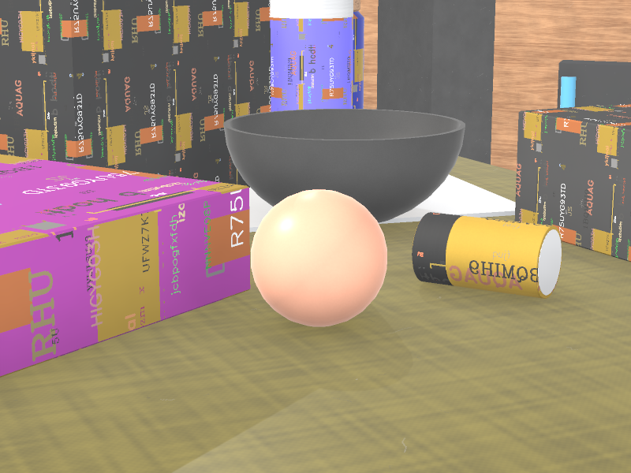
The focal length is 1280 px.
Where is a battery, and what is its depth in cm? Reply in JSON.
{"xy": [487, 254], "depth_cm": 57.2}
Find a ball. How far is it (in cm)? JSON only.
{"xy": [319, 258], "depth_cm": 50.4}
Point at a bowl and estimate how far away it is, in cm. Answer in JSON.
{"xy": [346, 163], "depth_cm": 67.4}
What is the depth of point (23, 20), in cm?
68.2
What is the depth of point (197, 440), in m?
0.41
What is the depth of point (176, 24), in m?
0.74
